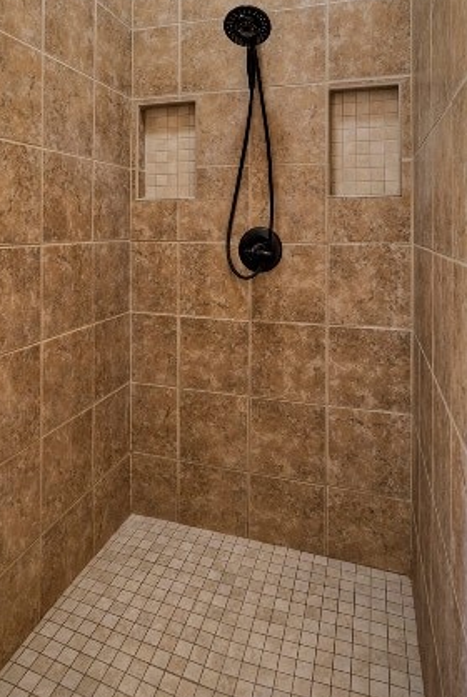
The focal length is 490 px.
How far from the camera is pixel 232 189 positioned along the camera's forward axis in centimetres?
175

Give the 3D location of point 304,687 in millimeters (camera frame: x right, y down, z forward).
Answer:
(169, 814, 1462)

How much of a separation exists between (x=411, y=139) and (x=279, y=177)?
0.46m

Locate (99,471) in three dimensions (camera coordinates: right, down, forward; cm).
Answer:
(-48, 41, 186)

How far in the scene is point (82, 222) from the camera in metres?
1.55

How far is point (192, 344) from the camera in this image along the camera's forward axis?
1.93 metres

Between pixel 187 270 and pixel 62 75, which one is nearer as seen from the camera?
pixel 62 75

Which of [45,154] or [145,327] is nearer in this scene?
[45,154]

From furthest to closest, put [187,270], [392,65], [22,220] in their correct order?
1. [187,270]
2. [392,65]
3. [22,220]

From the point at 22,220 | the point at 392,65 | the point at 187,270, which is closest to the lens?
the point at 22,220

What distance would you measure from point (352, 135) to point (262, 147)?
12.8 inches

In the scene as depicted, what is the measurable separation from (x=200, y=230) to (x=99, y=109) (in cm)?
58

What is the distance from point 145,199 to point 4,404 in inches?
37.3

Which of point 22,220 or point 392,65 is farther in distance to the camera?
point 392,65

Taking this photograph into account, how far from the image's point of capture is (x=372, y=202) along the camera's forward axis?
1.64 metres

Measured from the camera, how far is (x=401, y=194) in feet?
5.31

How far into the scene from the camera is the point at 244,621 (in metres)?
1.65

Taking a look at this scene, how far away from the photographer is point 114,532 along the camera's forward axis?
79.7 inches

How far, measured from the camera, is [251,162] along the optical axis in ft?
5.61

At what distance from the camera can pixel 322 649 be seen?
1.58 metres

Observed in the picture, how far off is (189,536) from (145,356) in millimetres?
687

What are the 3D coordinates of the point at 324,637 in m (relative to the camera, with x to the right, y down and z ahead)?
(0.25, 0.78, 1.62)

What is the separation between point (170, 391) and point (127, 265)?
52cm
